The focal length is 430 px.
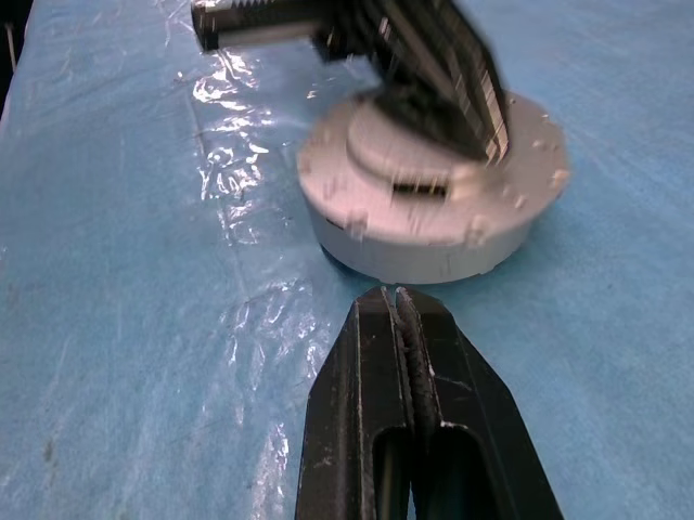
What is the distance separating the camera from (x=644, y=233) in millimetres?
165

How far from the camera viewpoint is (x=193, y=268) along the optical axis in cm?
18.4

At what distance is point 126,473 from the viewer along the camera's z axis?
0.441 feet

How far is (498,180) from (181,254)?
0.134 meters

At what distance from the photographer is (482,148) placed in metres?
0.121

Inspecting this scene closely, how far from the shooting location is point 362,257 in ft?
0.471

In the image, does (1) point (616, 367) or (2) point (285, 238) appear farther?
(2) point (285, 238)

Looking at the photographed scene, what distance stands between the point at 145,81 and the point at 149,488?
0.894ft

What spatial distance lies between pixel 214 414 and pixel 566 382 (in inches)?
4.47

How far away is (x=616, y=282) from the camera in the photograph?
15.3cm

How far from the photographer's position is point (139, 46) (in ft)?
1.130

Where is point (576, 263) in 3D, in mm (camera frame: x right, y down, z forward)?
(88, 1, 160)

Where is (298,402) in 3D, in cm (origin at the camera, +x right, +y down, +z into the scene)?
(-1.4, 4.6, 14.1)

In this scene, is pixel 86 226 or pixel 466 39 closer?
pixel 466 39

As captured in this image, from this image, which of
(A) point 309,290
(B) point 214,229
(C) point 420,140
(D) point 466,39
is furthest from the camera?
(B) point 214,229

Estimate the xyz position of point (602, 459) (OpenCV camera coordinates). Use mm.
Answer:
(73, 56, 120)

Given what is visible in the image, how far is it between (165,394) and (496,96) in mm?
141

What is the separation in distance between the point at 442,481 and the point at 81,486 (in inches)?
4.98

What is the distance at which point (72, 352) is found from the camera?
0.543ft

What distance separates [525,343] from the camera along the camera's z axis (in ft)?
0.469

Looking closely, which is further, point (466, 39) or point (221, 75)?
point (221, 75)

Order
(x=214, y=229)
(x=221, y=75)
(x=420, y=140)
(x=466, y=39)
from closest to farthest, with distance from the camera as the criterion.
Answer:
(x=466, y=39)
(x=420, y=140)
(x=214, y=229)
(x=221, y=75)

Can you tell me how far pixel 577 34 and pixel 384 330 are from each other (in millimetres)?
273
